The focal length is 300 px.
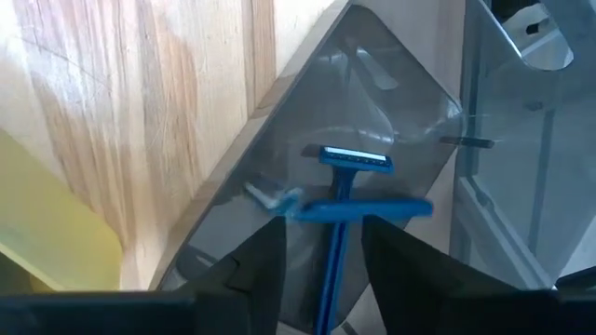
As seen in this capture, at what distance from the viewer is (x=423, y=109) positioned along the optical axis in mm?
191

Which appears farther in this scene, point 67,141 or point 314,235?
point 314,235

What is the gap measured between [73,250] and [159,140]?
6.2 centimetres

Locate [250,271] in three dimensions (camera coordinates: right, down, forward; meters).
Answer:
(-0.011, 0.022, 0.065)

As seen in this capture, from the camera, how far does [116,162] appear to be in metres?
0.141

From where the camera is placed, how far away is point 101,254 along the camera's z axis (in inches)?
4.60

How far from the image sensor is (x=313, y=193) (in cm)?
17.2

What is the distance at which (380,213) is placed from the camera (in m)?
0.176

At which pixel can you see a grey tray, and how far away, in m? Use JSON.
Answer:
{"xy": [372, 102], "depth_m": 0.178}

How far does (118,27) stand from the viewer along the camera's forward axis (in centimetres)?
13.1

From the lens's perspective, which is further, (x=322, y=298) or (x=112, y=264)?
(x=322, y=298)

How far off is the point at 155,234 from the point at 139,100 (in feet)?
0.218

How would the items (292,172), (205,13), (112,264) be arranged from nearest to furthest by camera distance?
(112,264) → (205,13) → (292,172)

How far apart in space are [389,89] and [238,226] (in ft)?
0.388

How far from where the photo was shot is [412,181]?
19.7 centimetres

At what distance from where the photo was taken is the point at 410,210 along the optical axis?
0.188 m

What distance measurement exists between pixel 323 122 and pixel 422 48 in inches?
3.13

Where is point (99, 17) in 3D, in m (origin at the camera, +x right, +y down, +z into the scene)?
(-0.086, -0.066, 0.127)
